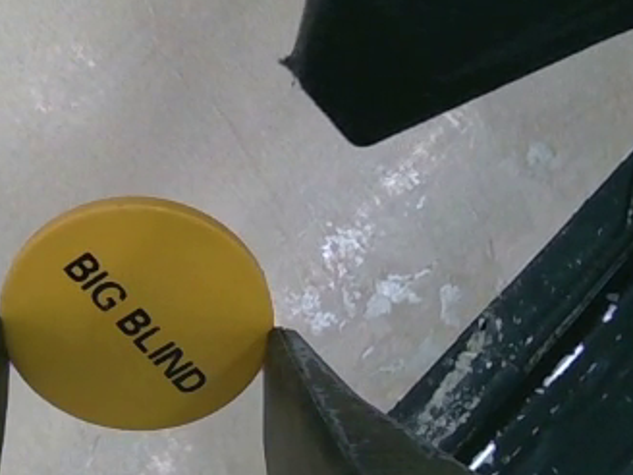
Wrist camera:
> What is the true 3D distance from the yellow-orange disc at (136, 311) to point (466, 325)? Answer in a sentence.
The distance is about 0.176m.
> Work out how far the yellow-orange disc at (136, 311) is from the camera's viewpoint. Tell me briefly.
About 0.141m from the camera.
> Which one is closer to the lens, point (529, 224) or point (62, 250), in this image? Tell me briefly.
Point (62, 250), by the look of it.
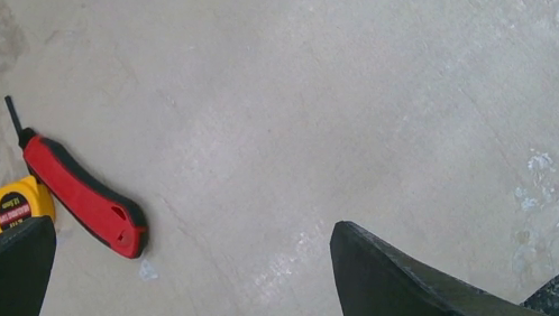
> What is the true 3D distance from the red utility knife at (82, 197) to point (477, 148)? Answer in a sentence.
The distance is about 0.287m.
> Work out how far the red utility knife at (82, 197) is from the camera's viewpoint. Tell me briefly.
About 0.373m from the camera.
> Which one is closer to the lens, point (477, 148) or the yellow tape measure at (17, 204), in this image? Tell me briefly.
Point (477, 148), by the look of it.
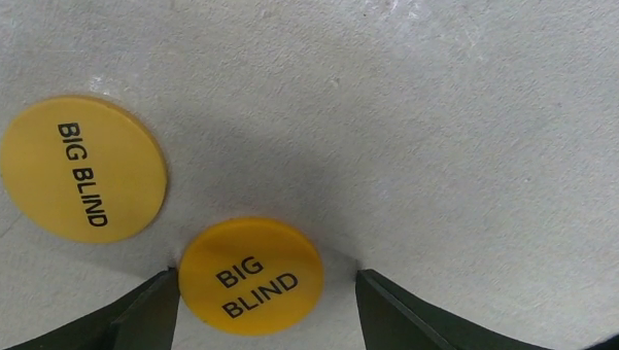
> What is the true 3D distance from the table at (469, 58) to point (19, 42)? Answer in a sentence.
The distance is about 0.121m.
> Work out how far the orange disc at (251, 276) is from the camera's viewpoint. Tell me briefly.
About 0.148m from the camera.
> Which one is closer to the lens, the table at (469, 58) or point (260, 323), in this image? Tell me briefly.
The table at (469, 58), by the look of it.
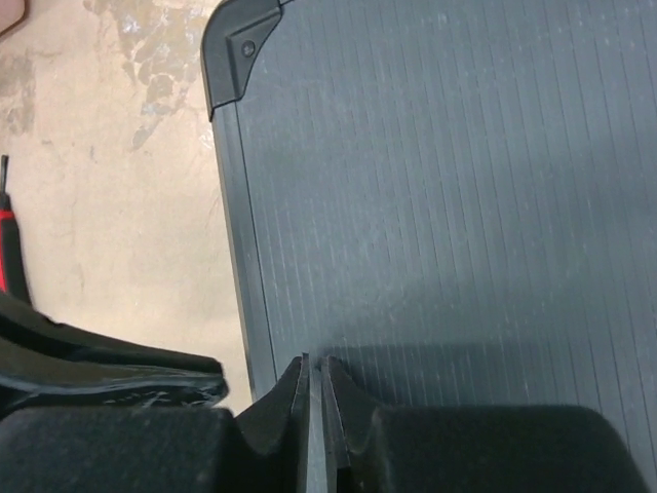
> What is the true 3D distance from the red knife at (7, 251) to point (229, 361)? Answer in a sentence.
The distance is about 0.283m.
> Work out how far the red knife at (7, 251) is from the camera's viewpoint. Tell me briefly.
About 0.429m from the camera.
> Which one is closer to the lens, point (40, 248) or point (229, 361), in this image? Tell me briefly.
Point (229, 361), by the look of it.
